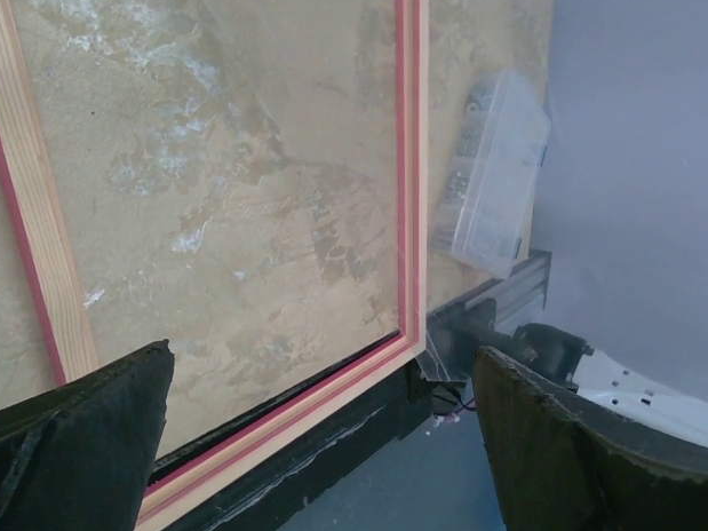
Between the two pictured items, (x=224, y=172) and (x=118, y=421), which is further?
(x=224, y=172)

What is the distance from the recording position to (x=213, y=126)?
30.6 centimetres

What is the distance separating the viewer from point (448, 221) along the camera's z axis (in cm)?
50.3

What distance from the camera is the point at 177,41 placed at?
0.914 ft

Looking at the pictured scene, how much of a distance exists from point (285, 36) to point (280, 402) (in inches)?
10.86

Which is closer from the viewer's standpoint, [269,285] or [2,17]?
[2,17]

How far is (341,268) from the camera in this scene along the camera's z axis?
0.424 metres

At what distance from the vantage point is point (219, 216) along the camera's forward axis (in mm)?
322

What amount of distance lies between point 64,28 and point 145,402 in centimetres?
20.6

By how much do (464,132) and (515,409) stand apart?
0.456 meters

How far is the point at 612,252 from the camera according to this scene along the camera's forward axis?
740 millimetres

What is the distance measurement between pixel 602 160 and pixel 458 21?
35.9cm

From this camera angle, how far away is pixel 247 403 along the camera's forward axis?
0.371 m

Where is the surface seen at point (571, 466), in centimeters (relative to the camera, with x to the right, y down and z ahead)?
(3.8, 3.5, 8.4)

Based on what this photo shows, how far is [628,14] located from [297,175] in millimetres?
566

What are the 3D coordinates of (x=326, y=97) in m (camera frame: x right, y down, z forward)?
(-0.021, -0.126, 0.372)

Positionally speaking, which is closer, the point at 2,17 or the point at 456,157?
the point at 2,17

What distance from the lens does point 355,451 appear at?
1.613 feet

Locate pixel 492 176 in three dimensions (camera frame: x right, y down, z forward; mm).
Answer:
(146, -94, 523)

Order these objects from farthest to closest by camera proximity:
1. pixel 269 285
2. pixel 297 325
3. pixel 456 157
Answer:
1. pixel 456 157
2. pixel 297 325
3. pixel 269 285

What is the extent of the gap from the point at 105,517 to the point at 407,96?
400mm

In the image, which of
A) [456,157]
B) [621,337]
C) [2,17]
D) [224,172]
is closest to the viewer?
[2,17]

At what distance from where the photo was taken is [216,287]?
0.331 m
